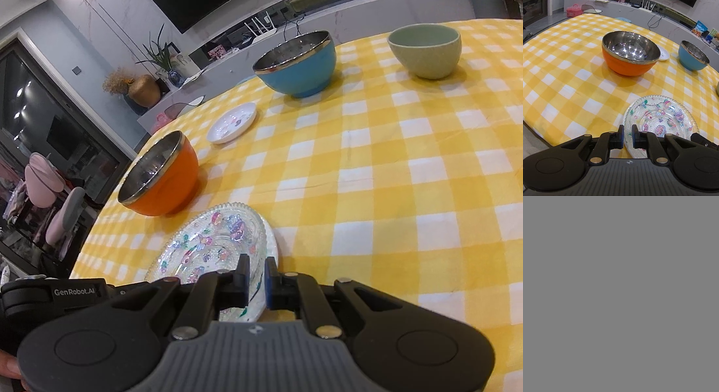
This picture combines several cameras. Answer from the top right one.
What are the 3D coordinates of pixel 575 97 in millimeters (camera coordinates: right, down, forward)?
(-85, -1, 201)

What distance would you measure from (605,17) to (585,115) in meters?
0.550

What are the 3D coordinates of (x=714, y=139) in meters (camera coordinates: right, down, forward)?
(0.245, 0.109, 0.204)

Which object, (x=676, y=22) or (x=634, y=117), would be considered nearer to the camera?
(x=634, y=117)

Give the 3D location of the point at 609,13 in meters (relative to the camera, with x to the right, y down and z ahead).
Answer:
(-0.209, -1.328, 1.398)

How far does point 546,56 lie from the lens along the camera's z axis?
9.81 inches

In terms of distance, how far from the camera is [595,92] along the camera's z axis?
0.710 ft

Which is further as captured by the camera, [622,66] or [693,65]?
[693,65]

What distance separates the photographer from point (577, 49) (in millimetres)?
284

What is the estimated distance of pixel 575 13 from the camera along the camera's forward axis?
132.1 centimetres

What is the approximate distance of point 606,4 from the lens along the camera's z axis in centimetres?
129.8

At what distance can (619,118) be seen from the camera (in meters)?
0.195

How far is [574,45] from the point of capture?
292 mm

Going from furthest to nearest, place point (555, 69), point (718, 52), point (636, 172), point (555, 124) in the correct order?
point (718, 52) > point (555, 69) > point (555, 124) > point (636, 172)

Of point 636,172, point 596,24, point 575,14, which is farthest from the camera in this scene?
point 575,14

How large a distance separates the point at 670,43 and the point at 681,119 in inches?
15.46

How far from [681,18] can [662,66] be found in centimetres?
165.3

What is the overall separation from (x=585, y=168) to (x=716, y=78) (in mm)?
592

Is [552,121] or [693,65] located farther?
[693,65]

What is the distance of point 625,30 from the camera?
405 millimetres

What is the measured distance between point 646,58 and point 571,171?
247 mm

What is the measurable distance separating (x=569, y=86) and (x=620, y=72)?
0.107 m

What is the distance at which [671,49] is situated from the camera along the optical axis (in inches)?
15.58
